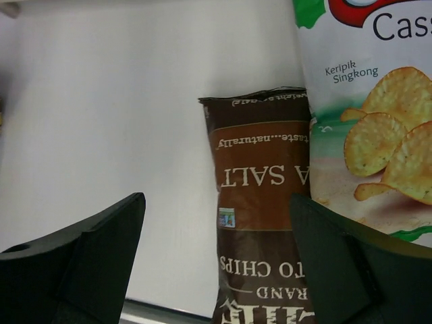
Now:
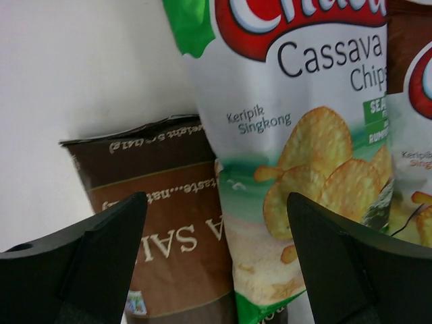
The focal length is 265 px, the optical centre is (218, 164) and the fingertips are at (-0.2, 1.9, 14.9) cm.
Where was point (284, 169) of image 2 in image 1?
[367, 112]
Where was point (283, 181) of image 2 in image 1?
[365, 122]
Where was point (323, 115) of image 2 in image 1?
[411, 74]
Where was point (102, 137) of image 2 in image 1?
[229, 97]
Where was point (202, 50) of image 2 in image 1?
[314, 22]
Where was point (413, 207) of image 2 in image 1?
out of view
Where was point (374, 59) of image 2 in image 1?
out of view
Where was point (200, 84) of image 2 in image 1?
[308, 48]
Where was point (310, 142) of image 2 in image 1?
[394, 95]
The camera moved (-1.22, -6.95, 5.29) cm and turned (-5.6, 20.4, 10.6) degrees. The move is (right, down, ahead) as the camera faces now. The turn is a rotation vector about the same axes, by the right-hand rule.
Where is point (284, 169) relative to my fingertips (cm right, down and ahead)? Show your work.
Match in image 1: (367, 112)
Lens distortion: small
With the camera's turn undone = (367, 112) rotated by (5.6, -20.4, -10.6) degrees = (250, 76)
Disparity in y = 76 - 169 = -93 px
Pixels from centre = 76 - 164 = -88 px
Depth = (focal length * move down - pixels from centre * move ahead) / disparity = (265 * (-6.95) - (-88) * 5.29) / (-93) = (-1841.75 - (-465.52)) / (-93) = -1376.23 / (-93) = 14.8 cm
Right of the camera = (x - centre x) * depth / focal length = (284 - 218) * 14.8 / 265 = 3.7 cm
Down from the camera = (y - centre y) * depth / focal length = (169 - 164) * 14.8 / 265 = 0.3 cm
From the fingertips = (right, down, depth) - fingertips = (3.7, 0.3, 14.8) - (-0.2, 1.9, 14.9) = (3.9, -1.6, -0.1) cm
Between the fingers? maybe
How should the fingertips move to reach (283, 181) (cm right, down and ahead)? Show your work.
Match in image 1: (365, 122)
Lens distortion: small
With the camera's turn undone = (365, 122) rotated by (5.6, -20.4, -10.6) degrees = (249, 85)
Disparity in y = 85 - 181 = -96 px
Pixels from centre = 85 - 164 = -79 px
Depth = (focal length * move down - pixels from centre * move ahead) / disparity = (265 * (-6.95) - (-79) * 5.29) / (-96) = (-1841.75 - (-417.91)) / (-96) = -1423.84 / (-96) = 14.8 cm
Right of the camera = (x - centre x) * depth / focal length = (283 - 218) * 14.8 / 265 = 3.6 cm
Down from the camera = (y - centre y) * depth / focal length = (181 - 164) * 14.8 / 265 = 0.9 cm
From the fingertips = (right, down, depth) - fingertips = (3.6, 0.9, 14.8) - (-0.2, 1.9, 14.9) = (3.8, -1.0, -0.1) cm
Between the fingers? maybe
